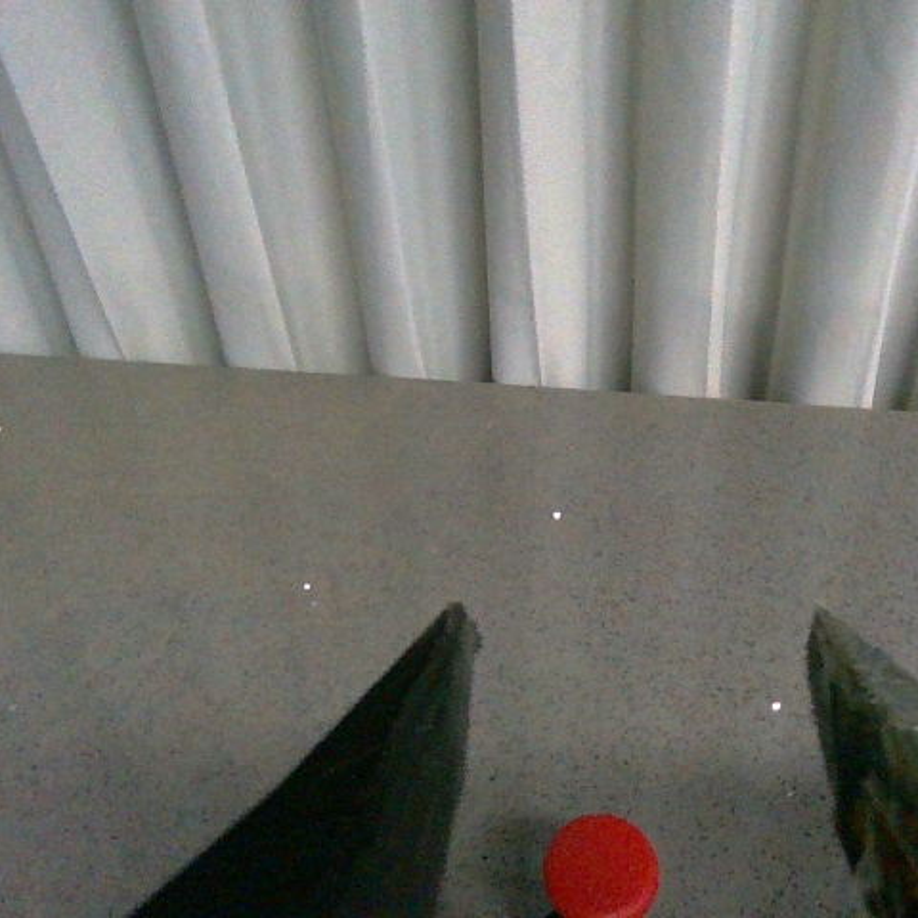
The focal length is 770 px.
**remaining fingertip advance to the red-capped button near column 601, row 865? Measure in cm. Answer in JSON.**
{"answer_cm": 7}

